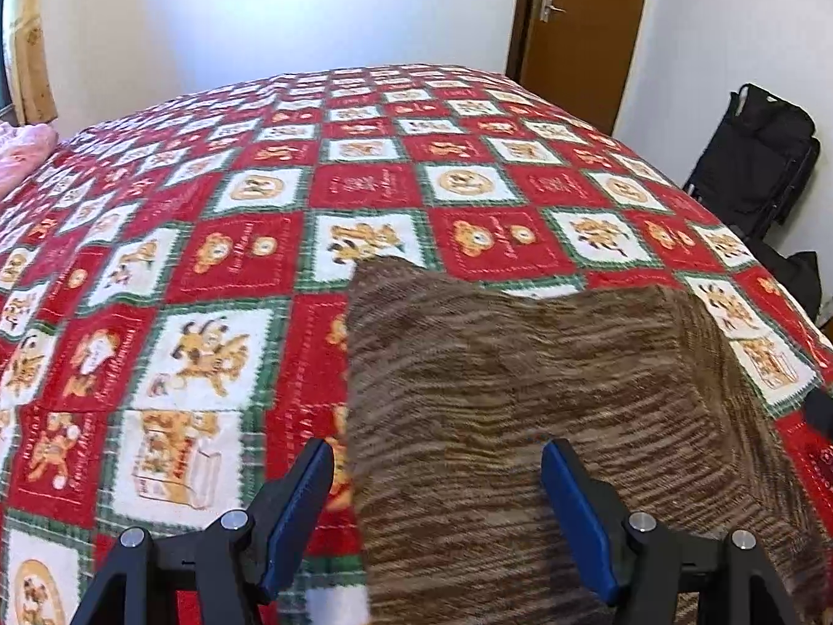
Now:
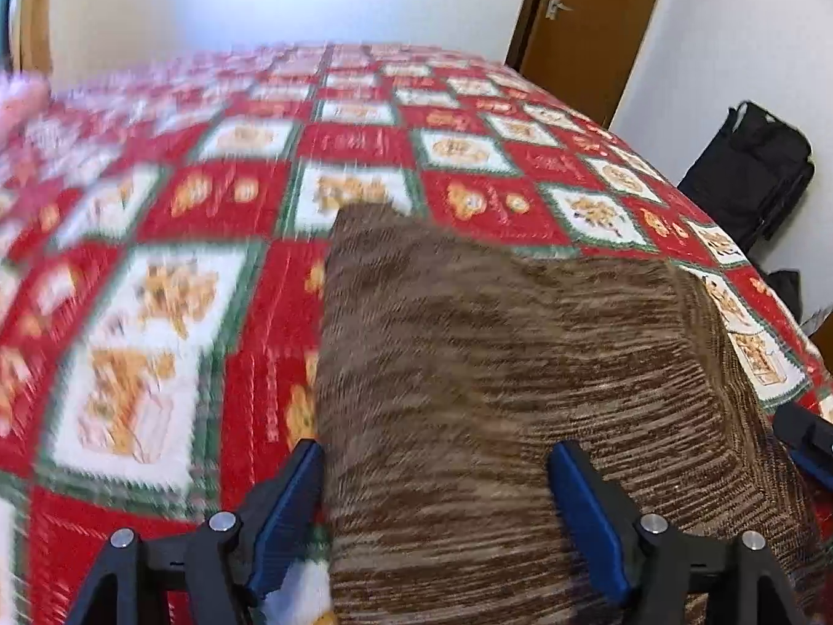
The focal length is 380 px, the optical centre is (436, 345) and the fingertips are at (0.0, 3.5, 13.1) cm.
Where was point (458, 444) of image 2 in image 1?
[471, 480]
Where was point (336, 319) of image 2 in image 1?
[360, 371]
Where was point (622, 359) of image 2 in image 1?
[623, 387]
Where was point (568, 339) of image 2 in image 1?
[570, 375]
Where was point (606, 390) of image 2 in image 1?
[608, 417]
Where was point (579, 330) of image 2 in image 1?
[579, 366]
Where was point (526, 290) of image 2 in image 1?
[530, 334]
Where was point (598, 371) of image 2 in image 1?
[599, 400]
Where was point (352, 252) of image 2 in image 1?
[369, 309]
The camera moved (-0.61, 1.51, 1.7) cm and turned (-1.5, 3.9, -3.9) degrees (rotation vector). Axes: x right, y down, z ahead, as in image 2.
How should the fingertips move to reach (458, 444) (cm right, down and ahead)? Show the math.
Match in image 1: (471, 480)
Lens distortion: too large to triangulate
Depth by eye ≈ 11.0 cm
Right of the camera = (x − centre x) × depth ÷ focal length = (458 − 436) × 11.0 ÷ 380 = 0.6 cm
Down from the camera = (y − centre y) × depth ÷ focal length = (444 − 345) × 11.0 ÷ 380 = 2.9 cm
Offset = (right, down, depth) − fingertips = (0.6, 2.9, 11.0) − (0.0, 3.5, 13.1) = (0.6, -0.6, -2.1) cm
Between the fingers? maybe
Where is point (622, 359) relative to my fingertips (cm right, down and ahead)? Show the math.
Match in image 1: (623, 387)
Lens distortion: noticeable, but triangulation still works here
With the camera's turn undone = (623, 387) rotated by (1.5, -3.9, 3.9) degrees = (589, 387)
Shift in x = 589 − 622 = -33 px
Pixels from centre = 589 − 436 = 153 px
Depth = (focal length × move right − pixels from centre × move ahead) ÷ shift = (380 × (-0.61) − 153 × 1.7) ÷ (-33) = (-231.8 − 260.1) ÷ (-33) = -491.9 ÷ (-33) = 14.9 cm
Right of the camera ≈ 8.0 cm
Down from the camera ≈ 0.6 cm
Offset = (right, down, depth) − fingertips = (8.0, 0.6, 14.9) − (0.0, 3.5, 13.1) = (8.0, -2.9, 1.8) cm
Between the fingers? no
